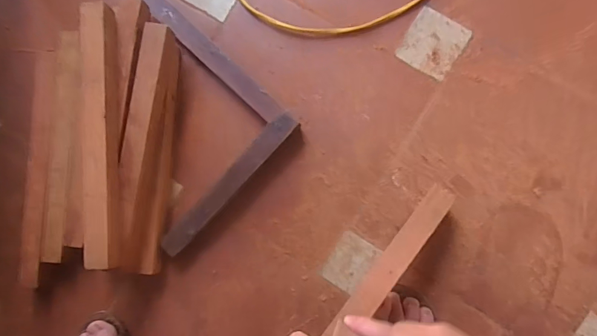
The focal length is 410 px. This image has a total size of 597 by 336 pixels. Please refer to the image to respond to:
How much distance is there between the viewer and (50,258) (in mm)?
554

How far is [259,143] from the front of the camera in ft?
1.81

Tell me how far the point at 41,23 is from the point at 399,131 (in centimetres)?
55.4

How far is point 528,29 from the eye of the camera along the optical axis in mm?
579

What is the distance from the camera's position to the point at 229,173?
1.813 feet

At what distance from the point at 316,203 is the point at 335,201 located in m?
0.03

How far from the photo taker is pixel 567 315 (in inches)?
21.22

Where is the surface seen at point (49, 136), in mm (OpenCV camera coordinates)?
(-359, -45, 567)

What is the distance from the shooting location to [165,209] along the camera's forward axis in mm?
568

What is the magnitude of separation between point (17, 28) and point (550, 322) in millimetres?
888

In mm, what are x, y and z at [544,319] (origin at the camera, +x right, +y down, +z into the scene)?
(312, 196, 539)

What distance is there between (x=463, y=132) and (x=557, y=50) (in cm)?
15.3

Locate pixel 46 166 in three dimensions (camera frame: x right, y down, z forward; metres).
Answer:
(-0.365, -0.002, 0.565)

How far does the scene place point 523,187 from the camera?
55.8 centimetres

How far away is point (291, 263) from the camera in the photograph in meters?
0.56

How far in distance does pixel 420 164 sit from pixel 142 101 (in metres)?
0.38

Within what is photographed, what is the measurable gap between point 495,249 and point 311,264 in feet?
0.78

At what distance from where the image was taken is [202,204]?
1.808 ft
